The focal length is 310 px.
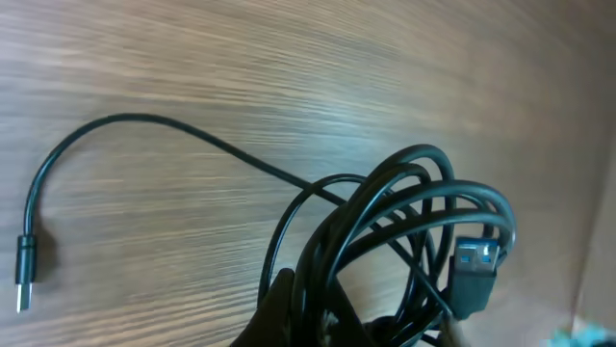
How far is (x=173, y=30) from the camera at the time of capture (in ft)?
0.56

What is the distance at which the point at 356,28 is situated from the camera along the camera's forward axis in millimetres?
237

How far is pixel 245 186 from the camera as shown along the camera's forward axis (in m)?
0.21

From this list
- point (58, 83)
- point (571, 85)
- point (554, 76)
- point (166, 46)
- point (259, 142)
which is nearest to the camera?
point (58, 83)

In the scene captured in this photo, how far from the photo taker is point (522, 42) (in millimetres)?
372

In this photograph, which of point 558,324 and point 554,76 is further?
point 558,324

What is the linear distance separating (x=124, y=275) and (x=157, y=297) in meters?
0.03

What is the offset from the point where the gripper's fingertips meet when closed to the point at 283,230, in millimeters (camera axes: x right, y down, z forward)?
(-17, 6, 125)

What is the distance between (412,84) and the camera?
0.923ft

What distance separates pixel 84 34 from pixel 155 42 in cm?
3.2

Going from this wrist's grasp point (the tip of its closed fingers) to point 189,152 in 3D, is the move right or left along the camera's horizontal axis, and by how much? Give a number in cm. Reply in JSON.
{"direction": "left", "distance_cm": 7.1}

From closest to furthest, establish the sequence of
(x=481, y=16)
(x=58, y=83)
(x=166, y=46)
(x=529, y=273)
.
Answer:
(x=58, y=83), (x=166, y=46), (x=481, y=16), (x=529, y=273)

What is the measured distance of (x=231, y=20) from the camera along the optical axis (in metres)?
0.19

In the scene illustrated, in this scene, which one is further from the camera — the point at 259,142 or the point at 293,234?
the point at 293,234

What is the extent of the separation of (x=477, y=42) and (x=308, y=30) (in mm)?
211

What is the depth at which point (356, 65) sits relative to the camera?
243 millimetres

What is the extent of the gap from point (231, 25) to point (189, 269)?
0.15m

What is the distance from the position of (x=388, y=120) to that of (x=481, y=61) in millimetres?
151

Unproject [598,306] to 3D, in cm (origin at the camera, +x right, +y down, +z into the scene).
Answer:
(64.4, 29.4, 68.8)

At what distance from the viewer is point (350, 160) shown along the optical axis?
0.845ft

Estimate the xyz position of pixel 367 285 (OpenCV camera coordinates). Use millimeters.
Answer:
(56, 106, 298)

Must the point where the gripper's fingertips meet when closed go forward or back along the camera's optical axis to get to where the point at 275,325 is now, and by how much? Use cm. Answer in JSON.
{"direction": "back", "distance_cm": 3.3}

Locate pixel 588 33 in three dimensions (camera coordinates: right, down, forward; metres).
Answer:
(0.427, -0.215, 0.471)

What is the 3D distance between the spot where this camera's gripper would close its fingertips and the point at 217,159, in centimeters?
12.5

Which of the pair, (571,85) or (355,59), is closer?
(355,59)

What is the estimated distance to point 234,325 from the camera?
8.91 inches

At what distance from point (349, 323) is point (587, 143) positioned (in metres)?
0.70
